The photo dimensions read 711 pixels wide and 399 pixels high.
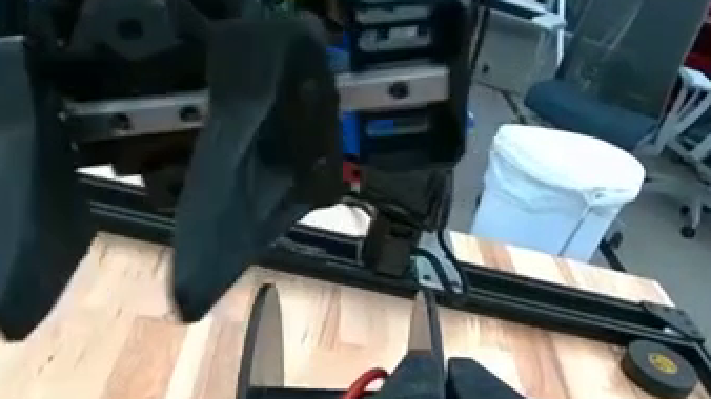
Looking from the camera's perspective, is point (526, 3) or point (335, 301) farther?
point (526, 3)

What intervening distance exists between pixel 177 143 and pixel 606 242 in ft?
9.829

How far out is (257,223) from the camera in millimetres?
170

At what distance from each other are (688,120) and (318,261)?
278.0 cm

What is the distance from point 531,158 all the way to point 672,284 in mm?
1378

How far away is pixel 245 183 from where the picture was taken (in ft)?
0.538

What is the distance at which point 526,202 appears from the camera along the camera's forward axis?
1.798 meters

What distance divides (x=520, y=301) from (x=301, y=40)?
2.002 feet

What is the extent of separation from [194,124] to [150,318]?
413mm

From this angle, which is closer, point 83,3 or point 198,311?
point 198,311

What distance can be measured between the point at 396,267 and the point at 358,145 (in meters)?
0.486

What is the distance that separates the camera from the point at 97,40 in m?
0.193

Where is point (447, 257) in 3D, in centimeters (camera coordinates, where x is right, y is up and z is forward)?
(10.0, -6.4, 73.3)

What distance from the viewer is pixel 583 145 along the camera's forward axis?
1.958m

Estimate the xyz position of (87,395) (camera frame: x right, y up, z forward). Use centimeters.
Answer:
(-19.1, -14.0, 47.9)

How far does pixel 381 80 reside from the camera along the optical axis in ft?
0.642

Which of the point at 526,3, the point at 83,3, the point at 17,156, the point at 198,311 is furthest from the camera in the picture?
the point at 526,3

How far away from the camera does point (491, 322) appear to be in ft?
2.310

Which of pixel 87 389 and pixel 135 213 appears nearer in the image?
pixel 87 389

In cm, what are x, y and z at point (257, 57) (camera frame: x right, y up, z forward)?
(-2.4, 3.4, 17.1)

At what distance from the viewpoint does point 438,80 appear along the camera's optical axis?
198 millimetres

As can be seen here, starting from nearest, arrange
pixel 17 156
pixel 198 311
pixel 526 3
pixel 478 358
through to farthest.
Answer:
pixel 198 311, pixel 17 156, pixel 478 358, pixel 526 3

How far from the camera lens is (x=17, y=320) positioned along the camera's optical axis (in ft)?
0.459
